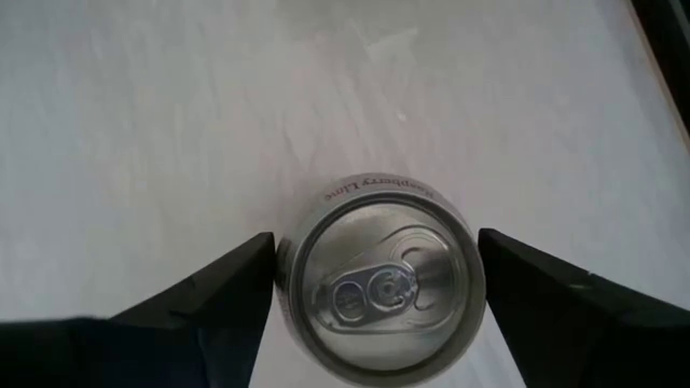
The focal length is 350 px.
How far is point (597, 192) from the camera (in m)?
0.214
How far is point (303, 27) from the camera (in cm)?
20.3
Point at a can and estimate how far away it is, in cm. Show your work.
Position in the image: (380, 280)
Opposite edges: (314, 358), (452, 206)
Apparent size = sqrt((452 - 314)^2 + (358 - 206)^2) = 205 px
Physical size ≈ 5.1 cm
Distance from the camera = focal length * physical size / apparent size = 350 * 5.1 / 205 = 8.7 cm
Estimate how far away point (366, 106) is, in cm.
20.6
